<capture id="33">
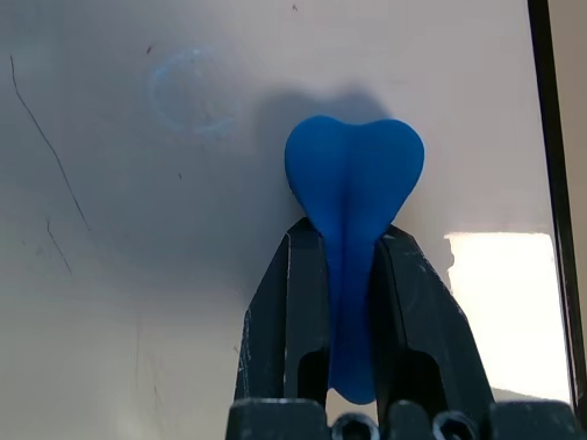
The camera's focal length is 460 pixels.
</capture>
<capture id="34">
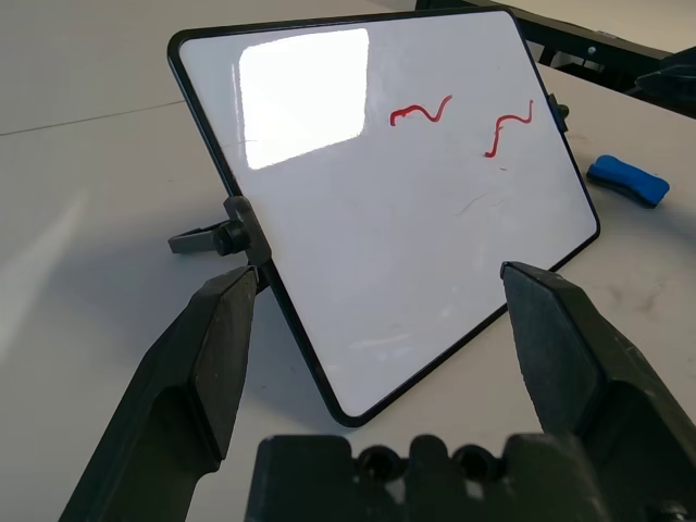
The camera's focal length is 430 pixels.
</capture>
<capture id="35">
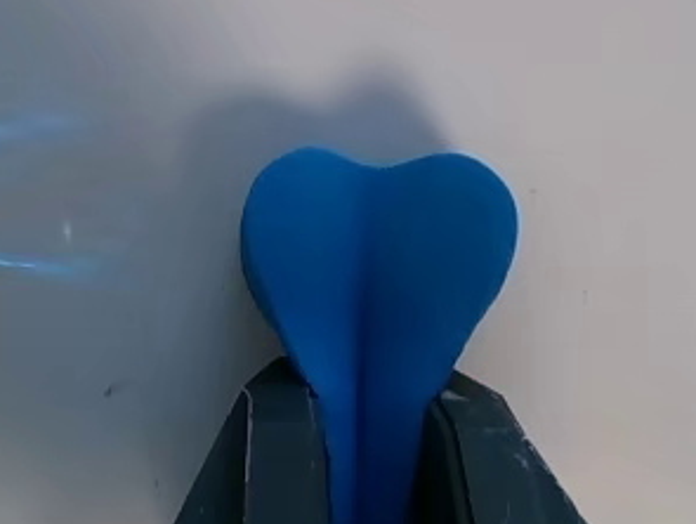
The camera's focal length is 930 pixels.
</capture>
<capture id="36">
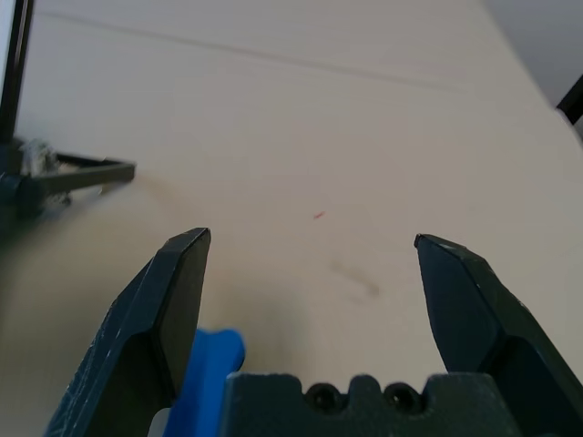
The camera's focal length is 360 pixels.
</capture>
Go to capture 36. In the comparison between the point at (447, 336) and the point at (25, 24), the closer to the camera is the point at (447, 336).
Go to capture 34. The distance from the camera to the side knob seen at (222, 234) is 4.2 inches.
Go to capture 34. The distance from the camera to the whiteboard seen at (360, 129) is 5.3 inches.
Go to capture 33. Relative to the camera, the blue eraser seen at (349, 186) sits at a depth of 4.3 inches.
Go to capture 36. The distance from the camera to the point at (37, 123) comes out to 9.7 inches.
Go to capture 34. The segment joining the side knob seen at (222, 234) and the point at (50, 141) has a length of 7.0 inches.
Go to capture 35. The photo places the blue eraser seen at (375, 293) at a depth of 4.4 inches.
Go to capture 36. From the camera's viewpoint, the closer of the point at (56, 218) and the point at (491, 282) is the point at (491, 282).
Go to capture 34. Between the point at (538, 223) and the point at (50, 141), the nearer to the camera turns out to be the point at (538, 223).
